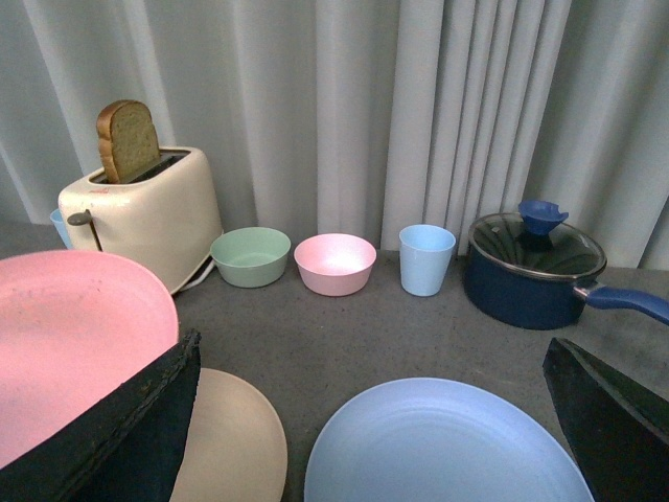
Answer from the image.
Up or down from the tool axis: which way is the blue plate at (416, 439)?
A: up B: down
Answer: B
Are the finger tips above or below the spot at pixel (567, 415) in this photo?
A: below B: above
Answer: B
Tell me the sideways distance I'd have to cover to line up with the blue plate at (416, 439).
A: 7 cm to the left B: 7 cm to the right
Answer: B
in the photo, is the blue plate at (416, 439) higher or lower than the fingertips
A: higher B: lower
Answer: B
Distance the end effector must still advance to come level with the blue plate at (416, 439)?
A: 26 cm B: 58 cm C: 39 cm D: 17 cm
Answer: D
